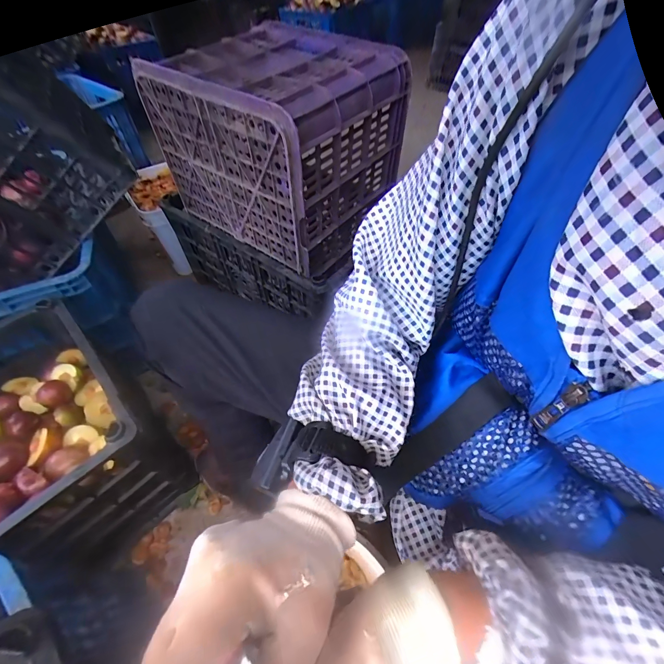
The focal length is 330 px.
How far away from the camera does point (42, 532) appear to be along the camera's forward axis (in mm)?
414

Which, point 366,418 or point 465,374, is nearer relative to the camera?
point 366,418

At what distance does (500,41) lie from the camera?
170 mm

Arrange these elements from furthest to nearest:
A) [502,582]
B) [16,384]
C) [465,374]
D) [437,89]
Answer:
[437,89], [16,384], [465,374], [502,582]

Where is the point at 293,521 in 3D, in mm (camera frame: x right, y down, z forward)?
(-25, 122, 212)

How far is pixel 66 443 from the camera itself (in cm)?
48.7

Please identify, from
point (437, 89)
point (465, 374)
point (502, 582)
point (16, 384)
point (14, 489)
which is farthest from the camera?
point (437, 89)

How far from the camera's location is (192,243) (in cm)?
80.1

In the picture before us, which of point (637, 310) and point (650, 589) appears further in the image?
point (650, 589)

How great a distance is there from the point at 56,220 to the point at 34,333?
0.203 meters

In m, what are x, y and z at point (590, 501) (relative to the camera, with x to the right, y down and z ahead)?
(0.188, 0.123, 0.239)

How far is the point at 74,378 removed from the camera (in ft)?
1.816

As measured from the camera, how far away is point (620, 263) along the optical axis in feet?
0.376

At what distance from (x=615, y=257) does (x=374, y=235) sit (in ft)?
0.729

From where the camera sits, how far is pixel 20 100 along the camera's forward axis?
456 mm

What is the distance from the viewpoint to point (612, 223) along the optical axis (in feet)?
0.379

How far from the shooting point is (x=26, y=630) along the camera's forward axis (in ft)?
0.855

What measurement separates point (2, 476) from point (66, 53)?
1.298m

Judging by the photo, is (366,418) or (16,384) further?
(16,384)

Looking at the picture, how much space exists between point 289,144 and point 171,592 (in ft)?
2.330

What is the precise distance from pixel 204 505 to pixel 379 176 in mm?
733

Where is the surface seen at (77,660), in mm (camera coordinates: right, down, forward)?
(-262, 339, 338)
